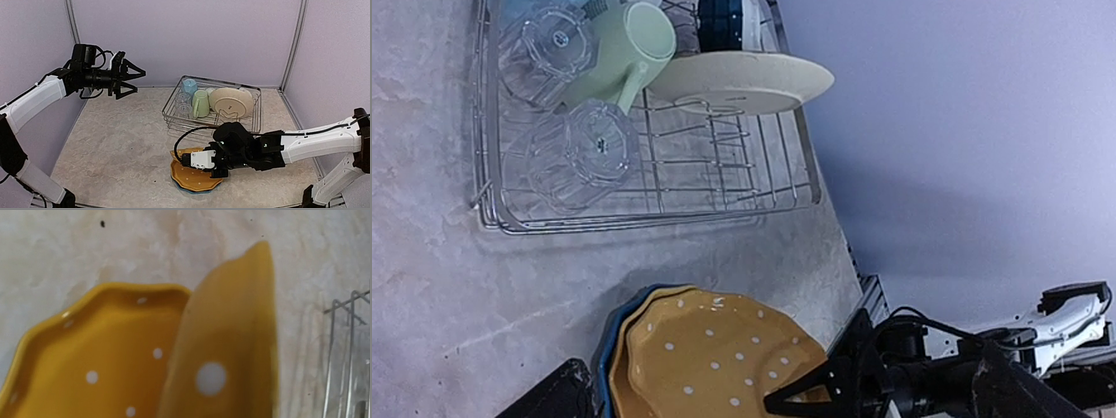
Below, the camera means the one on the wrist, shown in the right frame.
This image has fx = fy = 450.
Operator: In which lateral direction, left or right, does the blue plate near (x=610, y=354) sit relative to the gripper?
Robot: left
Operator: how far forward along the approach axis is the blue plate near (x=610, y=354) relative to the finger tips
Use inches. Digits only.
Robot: 6.9
